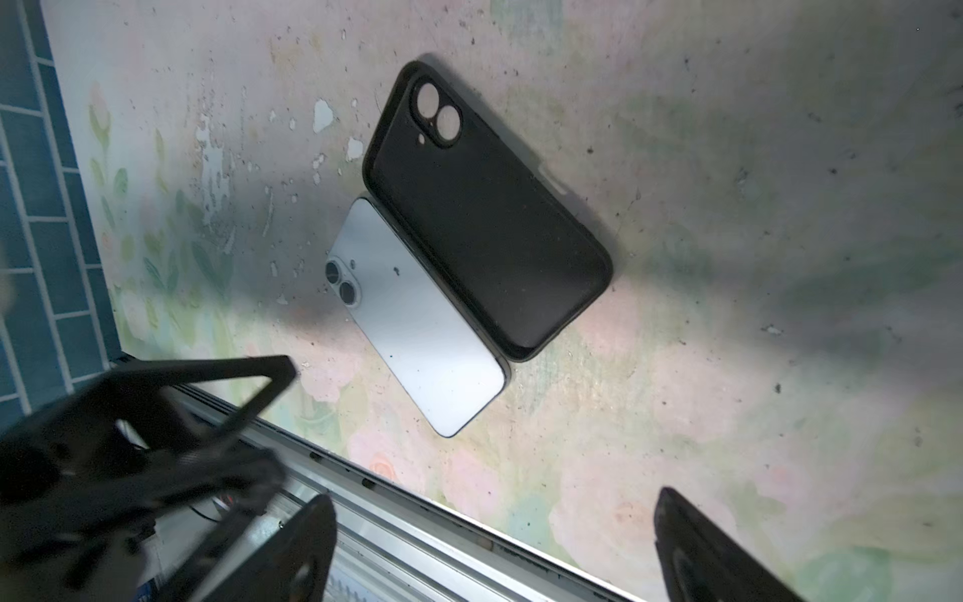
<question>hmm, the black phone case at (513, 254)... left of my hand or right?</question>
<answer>Right, judging by the image.</answer>
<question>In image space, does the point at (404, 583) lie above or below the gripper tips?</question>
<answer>In the picture, the point at (404, 583) is below the gripper tips.</answer>
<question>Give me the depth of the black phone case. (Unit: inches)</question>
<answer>Around 7 in.</answer>
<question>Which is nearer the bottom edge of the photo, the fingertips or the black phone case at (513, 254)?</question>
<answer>The fingertips are nearer the bottom of the photo than the black phone case at (513, 254).</answer>
